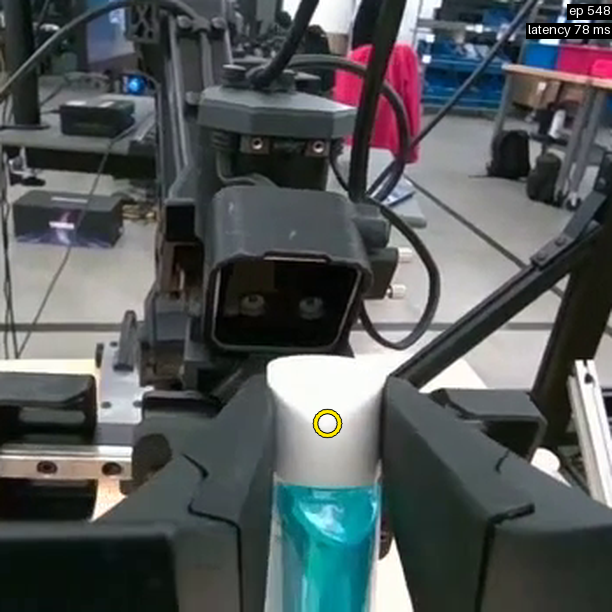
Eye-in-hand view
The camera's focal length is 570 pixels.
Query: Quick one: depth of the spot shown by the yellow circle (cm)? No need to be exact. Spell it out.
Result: Nine centimetres
